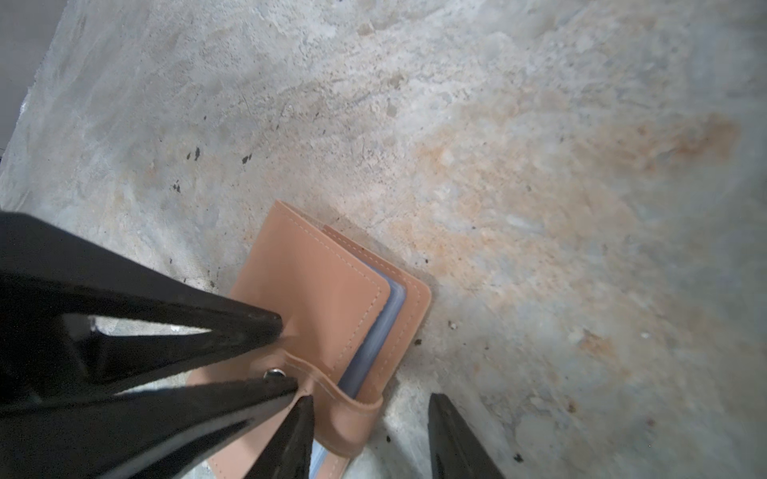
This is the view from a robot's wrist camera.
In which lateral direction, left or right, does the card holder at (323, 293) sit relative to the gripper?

left

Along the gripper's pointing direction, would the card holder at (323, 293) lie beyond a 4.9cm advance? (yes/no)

no

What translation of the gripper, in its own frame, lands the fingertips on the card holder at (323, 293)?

left by 1.7cm, then up by 2.9cm, then forward by 2.6cm

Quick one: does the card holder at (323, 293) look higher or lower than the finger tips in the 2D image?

higher

